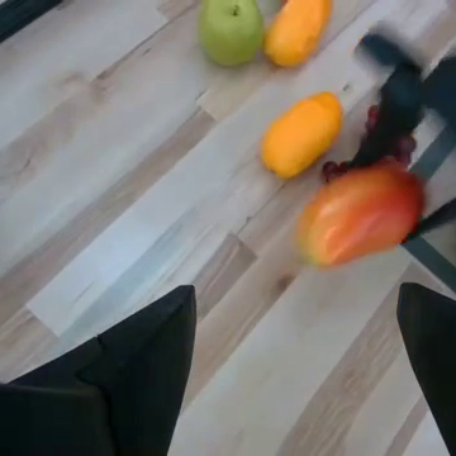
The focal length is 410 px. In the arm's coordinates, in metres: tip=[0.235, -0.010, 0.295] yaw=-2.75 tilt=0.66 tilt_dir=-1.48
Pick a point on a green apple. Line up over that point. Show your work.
Green apple: pixel (232, 23)
Where the gripper would land: (202, 336)
Error right in the picture ≈ 0.015 m
Error up in the picture ≈ 0.314 m
Picture right, in the arm's axes = (cos(yaw), sin(yaw)) = (cos(-2.75), sin(-2.75)) = (-0.924, -0.382)
Picture up, in the arm's axes = (-sin(yaw), cos(yaw)) = (0.382, -0.924)
Move = error right * picture right + error up * picture up = 0.015 * (-0.924, -0.382) + 0.314 * (0.382, -0.924) = (0.106, -0.296) m
Target = tip + move = (0.235, -0.010) + (0.106, -0.296) = (0.341, -0.306) m
Distance to move = sqrt(0.106^2 + (-0.296)^2) = 0.314 m
Lined up before the move (within 0.02 m)? 0.314 >= 0.02, so no
